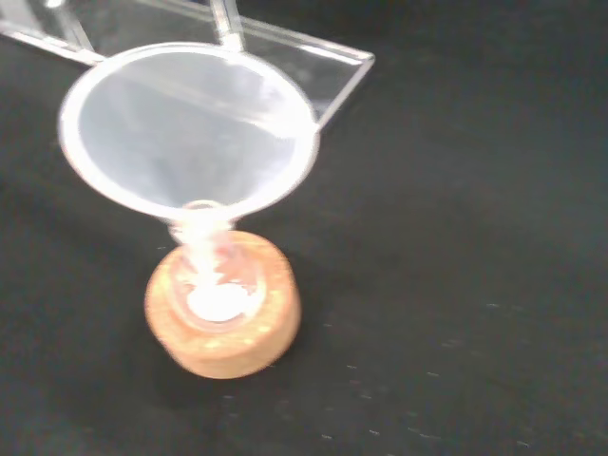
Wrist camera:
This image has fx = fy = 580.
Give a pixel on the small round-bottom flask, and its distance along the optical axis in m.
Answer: (214, 285), 0.292 meters
